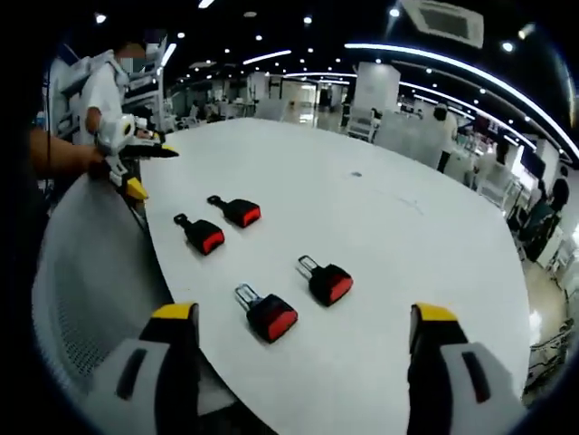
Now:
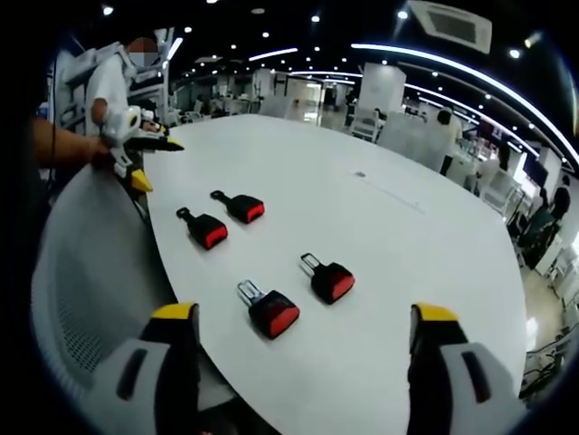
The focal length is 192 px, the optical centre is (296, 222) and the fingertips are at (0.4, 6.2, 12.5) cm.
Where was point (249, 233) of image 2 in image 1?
[245, 237]
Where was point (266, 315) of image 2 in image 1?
[264, 319]
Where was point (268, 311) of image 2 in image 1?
[266, 315]
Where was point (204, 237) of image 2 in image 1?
[201, 243]
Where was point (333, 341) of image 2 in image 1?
[330, 342]
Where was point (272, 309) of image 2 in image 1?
[270, 313]
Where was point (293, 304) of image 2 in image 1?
[291, 308]
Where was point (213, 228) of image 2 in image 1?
[210, 233]
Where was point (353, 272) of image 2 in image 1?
[351, 273]
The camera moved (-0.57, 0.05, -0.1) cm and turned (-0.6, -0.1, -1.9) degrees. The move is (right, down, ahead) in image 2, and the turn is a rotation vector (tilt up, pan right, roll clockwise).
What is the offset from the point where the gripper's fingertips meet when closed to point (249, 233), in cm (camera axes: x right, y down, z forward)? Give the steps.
In image 1: (245, 237)
Lens distortion: small
Without the rotation = (245, 237) rotated by (0.6, 0.1, 1.9) degrees = (245, 233)
Parallax in x = 245 - 249 = -4 px, too small to triangulate
Depth by eye ~ 34.3 cm
Right of the camera ~ -8.6 cm
Down from the camera ~ 2.0 cm
Offset = (right, down, depth) - fingertips = (-8.6, 2.0, 34.3) - (0.4, 6.2, 12.5) = (-9.0, -4.2, 21.8) cm
Between the fingers? no
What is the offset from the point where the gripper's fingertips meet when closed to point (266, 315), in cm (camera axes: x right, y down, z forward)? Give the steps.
In image 1: (264, 319)
Lens distortion: small
Without the rotation = (264, 319) rotated by (0.6, 0.1, 1.9) degrees = (261, 315)
Parallax in x = 261 - 266 = -5 px, too small to triangulate
Depth by eye ~ 19.8 cm
Right of the camera ~ -3.4 cm
Down from the camera ~ 10.6 cm
Offset = (right, down, depth) - fingertips = (-3.4, 10.6, 19.8) - (0.4, 6.2, 12.5) = (-3.8, 4.4, 7.3) cm
Between the fingers? no
